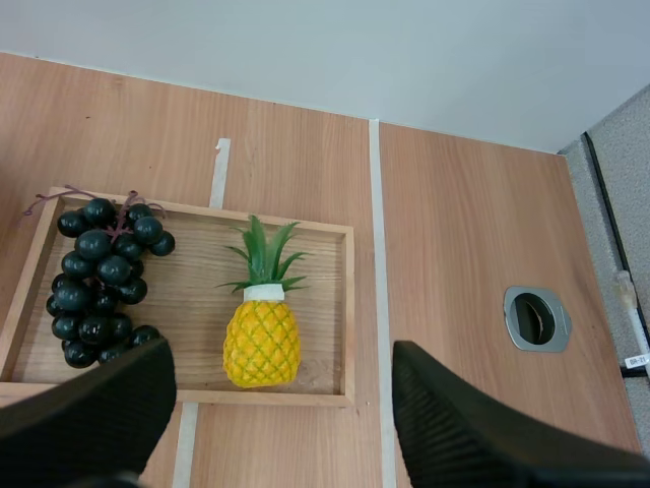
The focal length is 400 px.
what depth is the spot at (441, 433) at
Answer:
approx. 77 mm
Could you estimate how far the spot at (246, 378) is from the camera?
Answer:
approx. 274 mm
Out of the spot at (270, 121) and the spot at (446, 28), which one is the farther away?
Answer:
the spot at (270, 121)
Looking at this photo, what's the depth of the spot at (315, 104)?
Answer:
approx. 441 mm
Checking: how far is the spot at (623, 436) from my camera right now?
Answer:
approx. 394 mm
